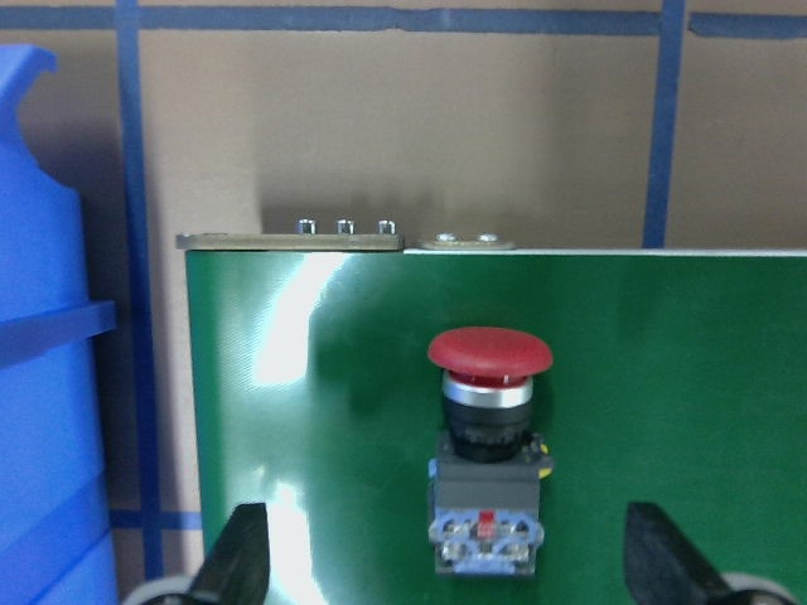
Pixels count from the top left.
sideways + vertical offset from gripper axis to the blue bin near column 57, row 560 Left: 16.3 cm; down: 6.2 cm
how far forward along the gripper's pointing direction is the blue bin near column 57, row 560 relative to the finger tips 8.2 cm
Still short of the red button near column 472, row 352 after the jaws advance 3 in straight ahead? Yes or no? No
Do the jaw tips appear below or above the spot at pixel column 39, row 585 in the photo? Above
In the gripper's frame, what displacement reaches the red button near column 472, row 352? Right: 0.9 cm; up: 3.7 cm; forward: 4.2 cm
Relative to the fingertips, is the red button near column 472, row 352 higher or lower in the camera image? Higher
